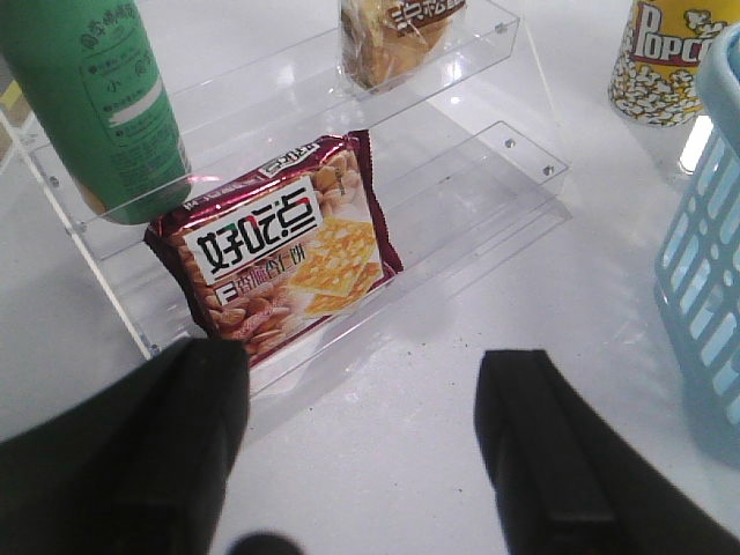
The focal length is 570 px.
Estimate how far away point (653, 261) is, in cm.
44.7
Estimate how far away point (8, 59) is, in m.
0.263
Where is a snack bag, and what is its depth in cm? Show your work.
Location: (279, 251)
Endpoints: (188, 301), (374, 196)
Size in the image = sqrt((374 - 188)**2 + (301 - 196)**2) = 214 px
True size ~ 13.4 cm
Distance = focal length * true size / size in the image = 570 * 13.4 / 214 = 35.7 cm
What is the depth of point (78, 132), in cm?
28.7
